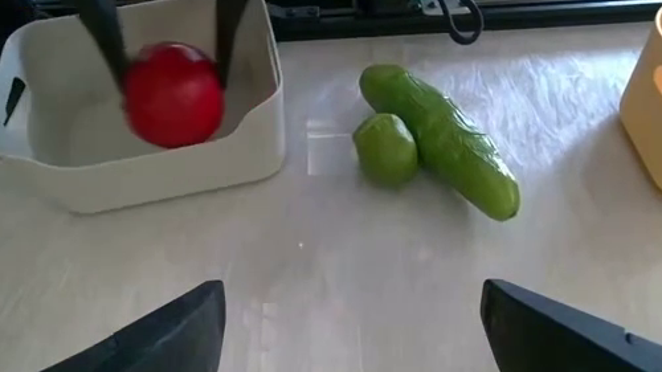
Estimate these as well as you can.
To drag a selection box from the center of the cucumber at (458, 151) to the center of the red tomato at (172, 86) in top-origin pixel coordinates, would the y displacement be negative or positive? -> Negative
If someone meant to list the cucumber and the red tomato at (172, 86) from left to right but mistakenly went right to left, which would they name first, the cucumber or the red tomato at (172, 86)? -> The cucumber
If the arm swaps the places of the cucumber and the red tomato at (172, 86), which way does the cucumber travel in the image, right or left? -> Left
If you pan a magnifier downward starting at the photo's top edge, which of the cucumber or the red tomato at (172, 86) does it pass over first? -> The red tomato
